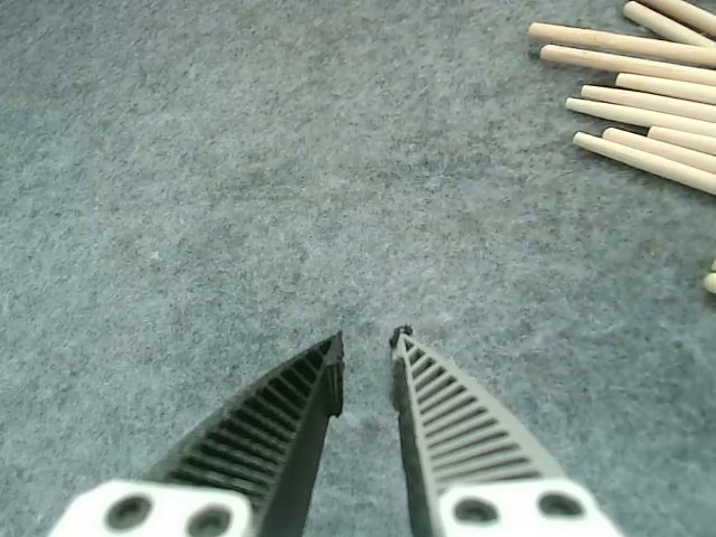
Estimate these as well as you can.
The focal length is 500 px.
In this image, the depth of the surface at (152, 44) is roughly 0.29 metres.
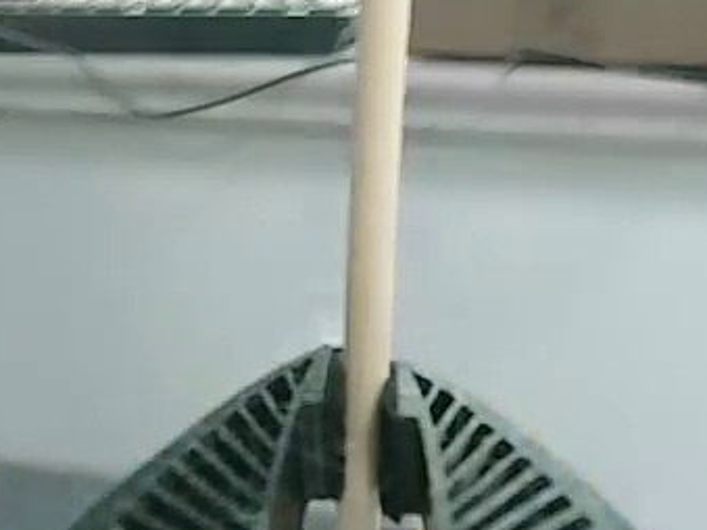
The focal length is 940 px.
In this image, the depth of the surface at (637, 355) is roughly 0.48 metres.
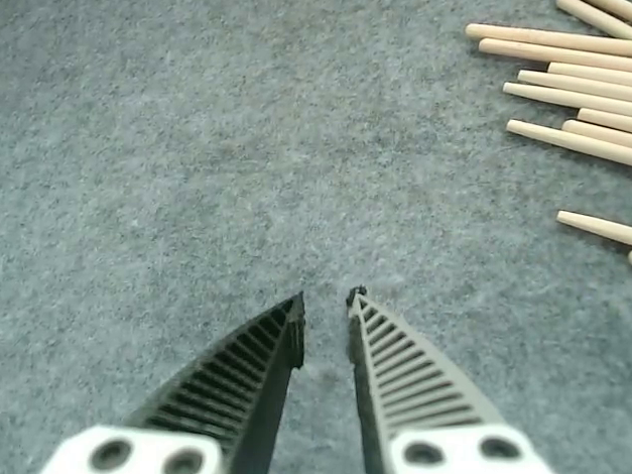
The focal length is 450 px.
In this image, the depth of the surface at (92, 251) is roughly 0.23 metres.
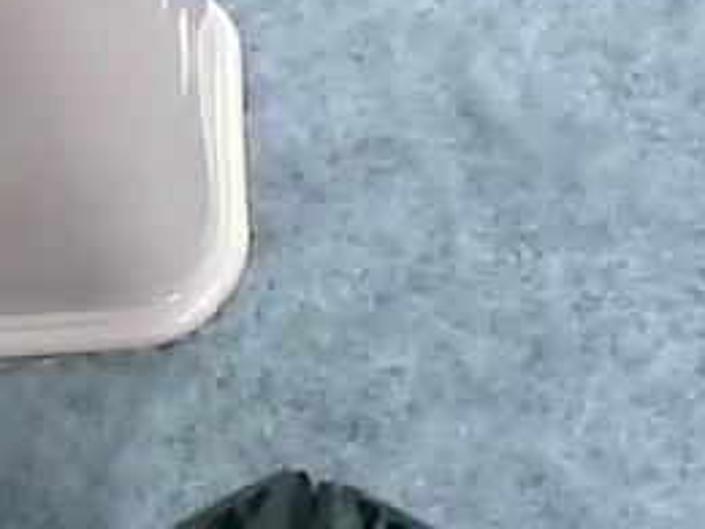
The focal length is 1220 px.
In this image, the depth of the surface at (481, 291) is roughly 0.19 metres.
